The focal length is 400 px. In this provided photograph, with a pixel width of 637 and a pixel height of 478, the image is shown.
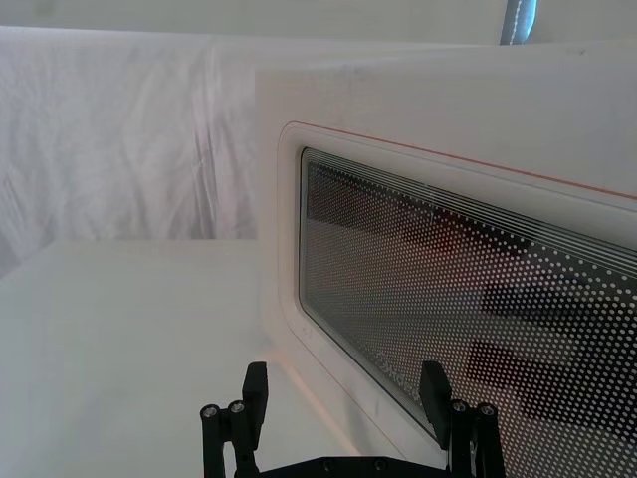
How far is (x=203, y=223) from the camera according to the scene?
69.0 centimetres

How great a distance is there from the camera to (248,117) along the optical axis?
0.634 m

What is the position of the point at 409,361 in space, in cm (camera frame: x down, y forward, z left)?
(6.8, 21.8, -4.9)

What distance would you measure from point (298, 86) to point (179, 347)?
0.270 meters

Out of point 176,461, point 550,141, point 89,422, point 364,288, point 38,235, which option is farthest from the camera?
point 38,235

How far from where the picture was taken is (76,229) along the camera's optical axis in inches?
26.21

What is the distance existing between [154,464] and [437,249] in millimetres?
238

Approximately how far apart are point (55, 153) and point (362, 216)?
611mm

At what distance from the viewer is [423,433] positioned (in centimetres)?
21.2

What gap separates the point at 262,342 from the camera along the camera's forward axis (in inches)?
15.34

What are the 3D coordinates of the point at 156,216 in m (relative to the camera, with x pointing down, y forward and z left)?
(-0.040, 0.675, 0.283)

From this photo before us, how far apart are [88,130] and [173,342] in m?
0.422

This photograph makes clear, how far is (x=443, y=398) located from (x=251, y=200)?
56.2 cm

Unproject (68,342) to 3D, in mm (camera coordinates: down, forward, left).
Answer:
(100, 383, 248)

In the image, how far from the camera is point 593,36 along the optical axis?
34.46 inches

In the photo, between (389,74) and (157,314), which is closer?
(389,74)

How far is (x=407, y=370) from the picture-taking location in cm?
22.0

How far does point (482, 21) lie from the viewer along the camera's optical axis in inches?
33.20

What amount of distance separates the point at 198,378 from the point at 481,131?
11.83 inches

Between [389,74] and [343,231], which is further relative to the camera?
[343,231]

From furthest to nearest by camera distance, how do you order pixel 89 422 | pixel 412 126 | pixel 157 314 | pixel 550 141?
pixel 157 314, pixel 89 422, pixel 412 126, pixel 550 141

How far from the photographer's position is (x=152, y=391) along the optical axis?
327mm

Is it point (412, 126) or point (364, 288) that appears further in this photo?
point (364, 288)
